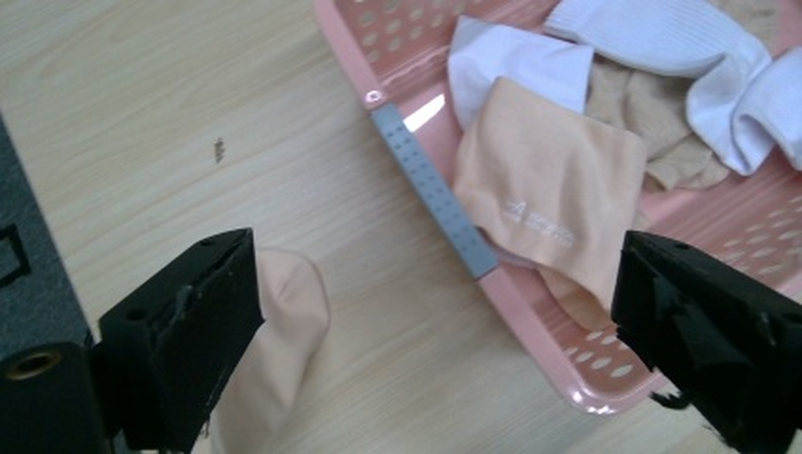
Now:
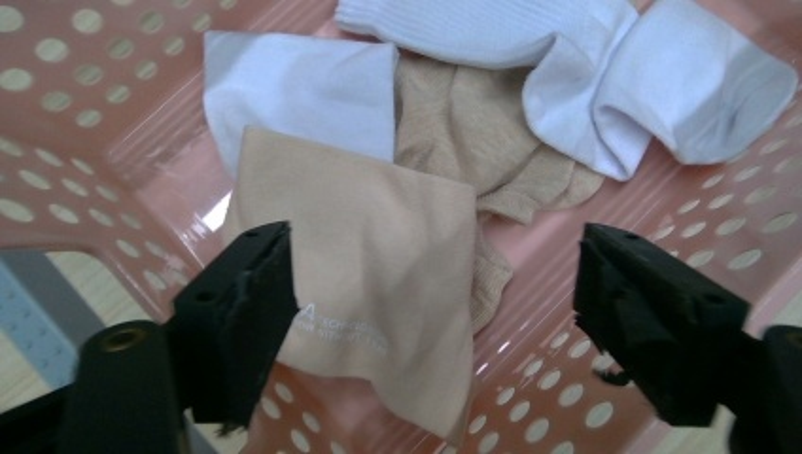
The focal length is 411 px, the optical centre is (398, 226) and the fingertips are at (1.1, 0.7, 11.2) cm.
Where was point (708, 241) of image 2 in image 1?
out of view
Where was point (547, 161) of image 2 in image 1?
[691, 149]
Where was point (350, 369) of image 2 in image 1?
[538, 255]
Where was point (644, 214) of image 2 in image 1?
[756, 205]
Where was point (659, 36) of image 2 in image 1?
[788, 77]
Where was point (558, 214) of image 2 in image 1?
[688, 192]
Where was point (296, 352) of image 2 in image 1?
[503, 234]
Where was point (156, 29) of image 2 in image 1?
[438, 5]
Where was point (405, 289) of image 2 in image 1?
[593, 202]
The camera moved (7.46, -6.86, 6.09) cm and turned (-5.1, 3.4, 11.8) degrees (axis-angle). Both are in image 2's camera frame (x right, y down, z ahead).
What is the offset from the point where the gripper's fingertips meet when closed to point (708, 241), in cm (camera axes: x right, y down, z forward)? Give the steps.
In image 1: out of view, so can't triangulate
Depth by eye ≈ 13.5 cm
Right of the camera = (x − centre x) × depth / focal length = (708 − 398) × 13.5 / 411 = 10.2 cm
Down from the camera = (y − centre y) × depth / focal length = (241 − 226) × 13.5 / 411 = 0.5 cm
Offset = (right, down, depth) − fingertips = (10.2, 0.5, 13.5) − (1.1, 0.7, 11.2) = (9.1, -0.2, 2.3) cm
Between the fingers? no
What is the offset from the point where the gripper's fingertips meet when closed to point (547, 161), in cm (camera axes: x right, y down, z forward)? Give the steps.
In image 1: (691, 149)
Lens distortion: small
Corrected for the turn = (691, 149) rotated by (5.1, -3.4, -11.8) degrees = (638, 59)
Parallax in y = 59 − 161 = -102 px
Pixels from centre = 59 − 226 = -167 px
Depth = (focal length × move down − pixels from centre × move ahead) / parallax = (411 × (-6.86) − (-167) × 6.09) / (-102) = (-2819.46 − (-1017.03)) / (-102) = -1802.43 / (-102) = 17.7 cm
Right of the camera = (x − centre x) × depth / focal length = (547 − 398) × 17.7 / 411 = 6.4 cm
Down from the camera = (y − centre y) × depth / focal length = (161 − 226) × 17.7 / 411 = -2.8 cm
Offset = (right, down, depth) − fingertips = (6.4, -2.8, 17.7) − (1.1, 0.7, 11.2) = (5.3, -3.5, 6.5) cm
Between the fingers? no
